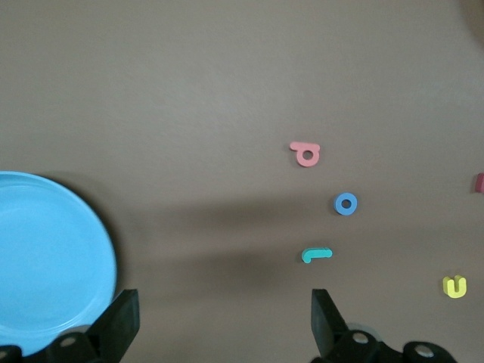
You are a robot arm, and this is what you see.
- How far should the hand move laterally to line up with the blue plate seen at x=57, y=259?
- left 7.3 inches
- Please estimate how far the blue plate lies ahead of the gripper tips along its pointing axis.
- 5.5 inches
